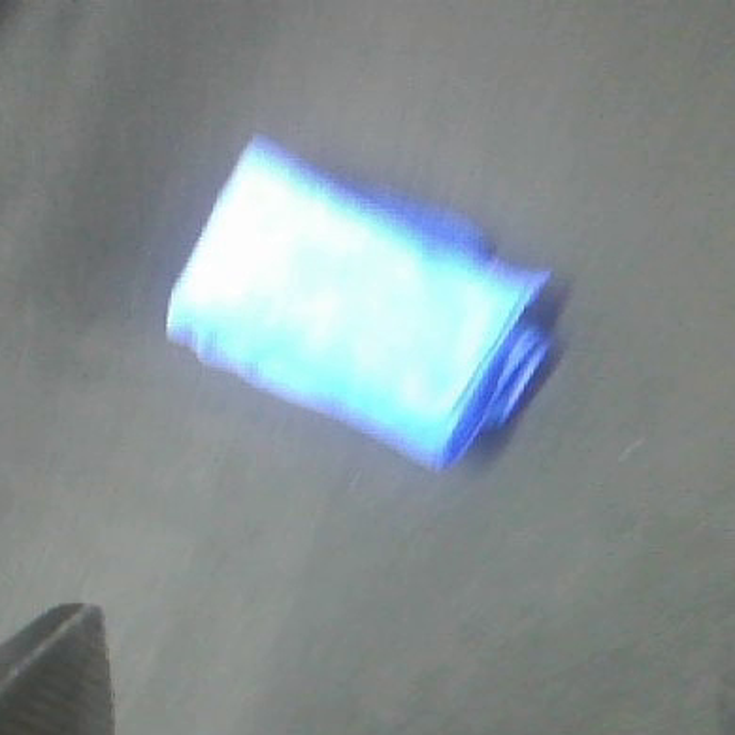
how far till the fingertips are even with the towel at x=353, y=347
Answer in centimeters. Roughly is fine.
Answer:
36 centimetres
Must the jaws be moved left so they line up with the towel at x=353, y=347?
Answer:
yes
